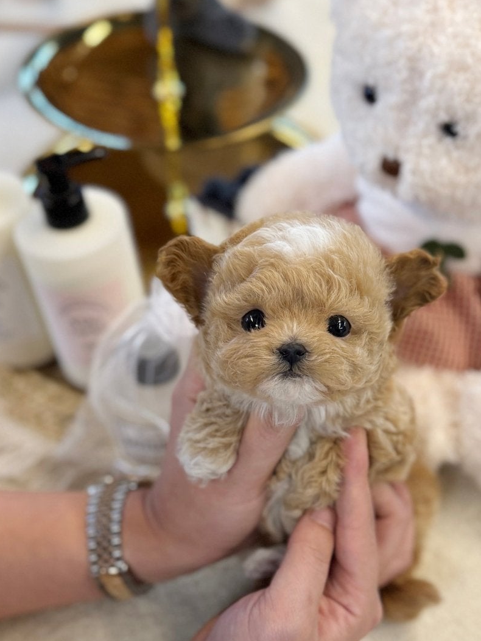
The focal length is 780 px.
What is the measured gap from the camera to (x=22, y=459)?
75cm

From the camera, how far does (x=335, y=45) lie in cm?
61

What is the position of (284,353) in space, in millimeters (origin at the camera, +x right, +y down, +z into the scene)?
(21, 16, 372)

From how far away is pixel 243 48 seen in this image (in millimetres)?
1028

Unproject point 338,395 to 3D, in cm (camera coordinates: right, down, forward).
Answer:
(5, 4, 39)

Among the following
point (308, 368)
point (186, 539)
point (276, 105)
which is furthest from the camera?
point (276, 105)

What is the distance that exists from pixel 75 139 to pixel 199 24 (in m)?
0.22

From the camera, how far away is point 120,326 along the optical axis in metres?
0.67

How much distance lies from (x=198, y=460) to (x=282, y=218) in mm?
146

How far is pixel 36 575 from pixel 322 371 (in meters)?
0.34

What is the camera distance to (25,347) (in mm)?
803

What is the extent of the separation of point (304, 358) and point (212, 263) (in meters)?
0.09

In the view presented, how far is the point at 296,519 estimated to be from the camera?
506 mm

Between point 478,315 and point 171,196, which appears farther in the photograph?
point 171,196

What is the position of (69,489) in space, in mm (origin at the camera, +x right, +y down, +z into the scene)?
(-159, 158, 731)

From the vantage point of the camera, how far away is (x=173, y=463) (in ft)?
1.74

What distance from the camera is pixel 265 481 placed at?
486 millimetres

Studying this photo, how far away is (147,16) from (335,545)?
2.53 ft

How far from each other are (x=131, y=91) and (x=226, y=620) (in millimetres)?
674

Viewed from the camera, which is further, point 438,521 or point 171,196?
point 171,196

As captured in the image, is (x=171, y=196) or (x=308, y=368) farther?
(x=171, y=196)

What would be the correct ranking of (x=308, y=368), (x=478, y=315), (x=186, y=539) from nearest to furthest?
1. (x=308, y=368)
2. (x=186, y=539)
3. (x=478, y=315)

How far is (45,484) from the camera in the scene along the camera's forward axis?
0.74 m
